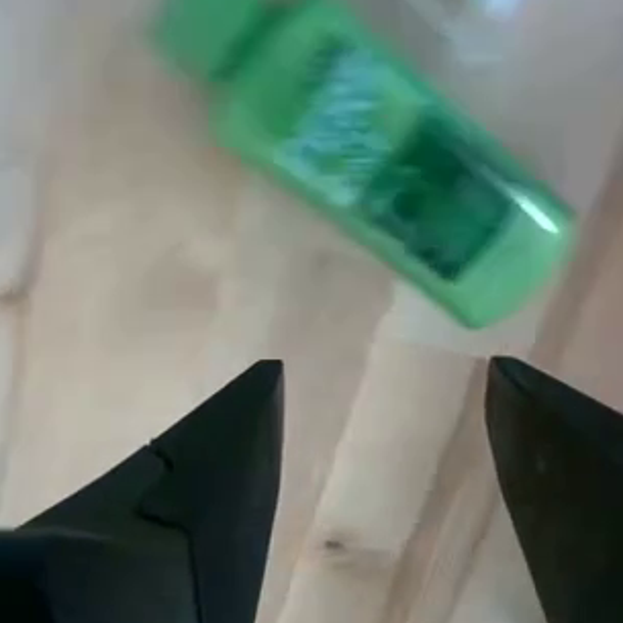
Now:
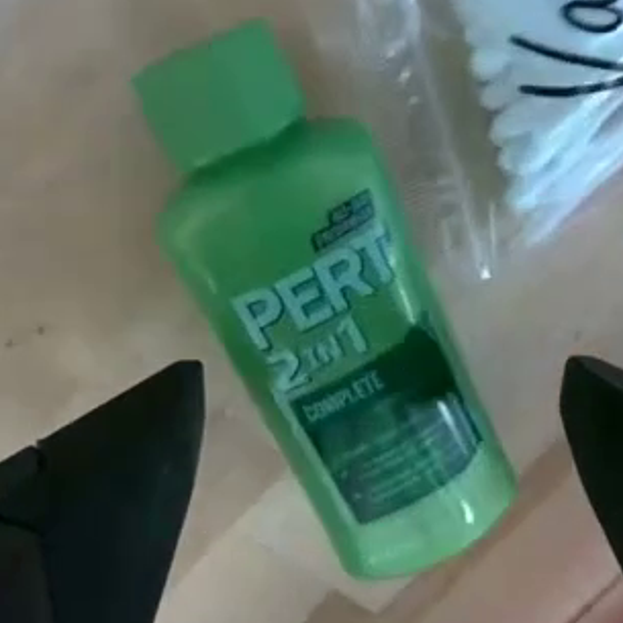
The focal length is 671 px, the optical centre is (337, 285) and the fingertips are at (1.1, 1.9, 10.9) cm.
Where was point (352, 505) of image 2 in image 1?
[440, 271]
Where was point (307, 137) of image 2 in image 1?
[284, 16]
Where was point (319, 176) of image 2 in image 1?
[296, 35]
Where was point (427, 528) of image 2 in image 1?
[502, 266]
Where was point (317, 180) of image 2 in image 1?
[296, 37]
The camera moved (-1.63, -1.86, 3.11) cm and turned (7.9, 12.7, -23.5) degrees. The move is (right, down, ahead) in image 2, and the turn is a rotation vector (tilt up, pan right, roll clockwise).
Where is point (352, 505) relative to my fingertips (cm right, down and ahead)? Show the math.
Match in image 1: (440, 271)
Lens distortion: small
With the camera's turn undone = (440, 271) rotated by (-7.9, -12.7, 23.5) degrees = (273, 374)
Disparity in y = 374 − 505 = -131 px
Pixels from centre = 374 − 285 = 89 px
Depth = (focal length × move down − pixels from centre × move ahead) / disparity = (671 × (-1.86) − 89 × 3.11) / (-131) = (-1248.06 − 276.79) / (-131) = -1524.85 / (-131) = 11.6 cm
Right of the camera = (x − centre x) × depth / focal length = (352 − 337) × 11.6 / 671 = 0.3 cm
Down from the camera = (y − centre y) × depth / focal length = (505 − 285) × 11.6 / 671 = 3.8 cm
From the fingertips = (right, down, depth) − fingertips = (0.3, 3.8, 11.6) − (1.1, 1.9, 10.9) = (-0.8, 1.9, 0.7) cm
Between the fingers? no
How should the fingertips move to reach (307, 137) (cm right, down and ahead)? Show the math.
Match in image 1: (284, 16)
Lens distortion: small
With the camera's turn undone = (284, 16) rotated by (-7.9, -12.7, 23.5) degrees = (233, 83)
Disparity in x = 233 − 307 = -74 px
Pixels from centre = 233 − 337 = -104 px
Depth = (focal length × move right − pixels from centre × move ahead) / disparity = (671 × (-1.63) − (-104) × 3.11) / (-74) = (-1093.73 − (-323.44)) / (-74) = -770.29 / (-74) = 10.4 cm
Right of the camera = (x − centre x) × depth / focal length = (307 − 337) × 10.4 / 671 = -0.5 cm
Down from the camera = (y − centre y) × depth / focal length = (137 − 285) × 10.4 / 671 = -2.3 cm
From the fingertips = (right, down, depth) − fingertips = (-0.5, -2.3, 10.4) − (1.1, 1.9, 10.9) = (-1.6, -4.2, -0.5) cm
Between the fingers? no
